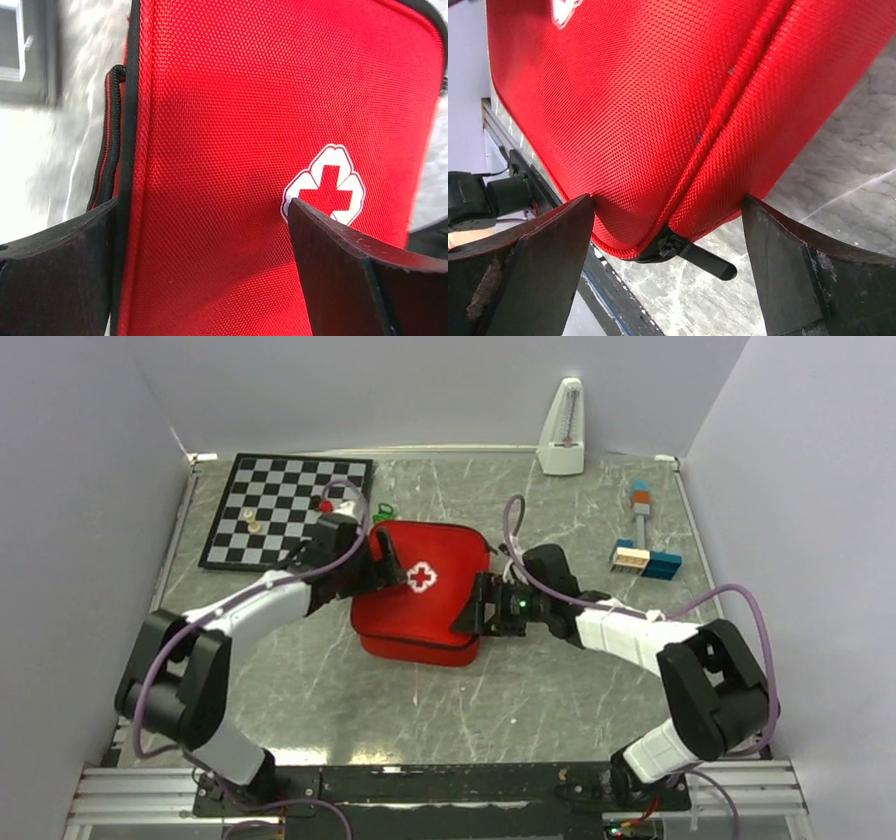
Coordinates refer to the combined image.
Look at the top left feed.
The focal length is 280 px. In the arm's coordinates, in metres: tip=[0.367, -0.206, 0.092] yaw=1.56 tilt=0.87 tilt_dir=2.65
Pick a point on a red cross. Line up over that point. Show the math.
Red cross: at (326, 189)
Going straight down, the gripper lands at: (212, 202)
Gap right in the image: about 0.065 m
Gap up in the image: about 0.006 m
Image right, in the arm's axes = (cos(yaw), sin(yaw)) = (cos(1.56), sin(1.56)) = (0.011, 1.000)
Image up, in the arm's axes = (-sin(yaw), cos(yaw)) = (-1.000, 0.011)
Move = gap right * image right + gap up * image up = 0.065 * (0.011, 1.000) + 0.006 * (-1.000, 0.011) = (-0.005, 0.065) m
New position = tip + move = (0.367, -0.206) + (-0.005, 0.065) = (0.362, -0.141) m
Distance to move = sqrt((-0.005)^2 + 0.065^2) = 0.065 m
Lined up to begin with (within 0.02 m)? 0.065 >= 0.02, so no
